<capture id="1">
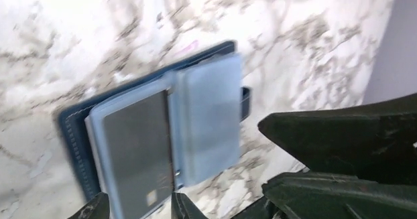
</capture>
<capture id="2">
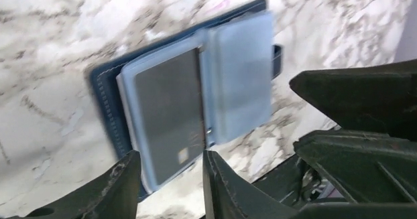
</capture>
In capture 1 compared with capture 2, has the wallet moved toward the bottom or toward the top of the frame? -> Toward the bottom.
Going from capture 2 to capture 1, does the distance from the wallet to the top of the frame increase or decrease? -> Increase.
